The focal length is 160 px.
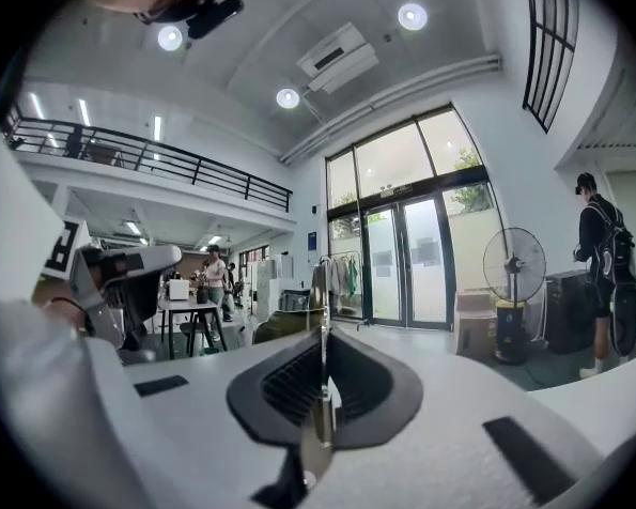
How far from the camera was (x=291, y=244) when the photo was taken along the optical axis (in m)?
4.60

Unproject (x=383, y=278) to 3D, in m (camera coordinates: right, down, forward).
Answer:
(1.275, 0.480, 2.984)

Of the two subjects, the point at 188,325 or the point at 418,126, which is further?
the point at 418,126

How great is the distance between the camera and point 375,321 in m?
3.00

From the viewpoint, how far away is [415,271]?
2575mm

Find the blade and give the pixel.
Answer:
[322, 403]

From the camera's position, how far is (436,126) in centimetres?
225.9

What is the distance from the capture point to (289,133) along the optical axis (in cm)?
454.6

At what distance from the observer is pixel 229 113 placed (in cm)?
325.9

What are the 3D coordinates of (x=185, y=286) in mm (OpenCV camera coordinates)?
(-1788, 434, 1823)

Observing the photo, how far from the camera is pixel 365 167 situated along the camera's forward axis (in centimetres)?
342.6

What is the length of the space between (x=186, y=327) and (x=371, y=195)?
3842mm

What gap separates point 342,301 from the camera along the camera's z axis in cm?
370.7

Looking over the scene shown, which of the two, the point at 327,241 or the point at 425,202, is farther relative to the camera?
the point at 327,241

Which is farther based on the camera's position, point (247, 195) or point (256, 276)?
point (256, 276)

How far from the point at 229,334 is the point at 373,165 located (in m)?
4.70

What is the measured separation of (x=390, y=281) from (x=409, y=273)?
407 millimetres

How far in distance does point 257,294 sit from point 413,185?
5.00 meters
